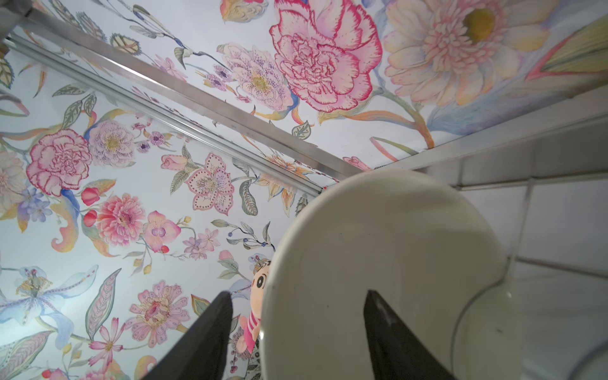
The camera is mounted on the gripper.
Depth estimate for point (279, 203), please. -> About 68.1 cm.
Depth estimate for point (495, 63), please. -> About 16.3 cm.
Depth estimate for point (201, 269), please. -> About 61.0 cm.
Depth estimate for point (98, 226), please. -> About 57.0 cm.
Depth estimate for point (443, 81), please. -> About 19.5 cm.
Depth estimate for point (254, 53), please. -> About 27.6 cm.
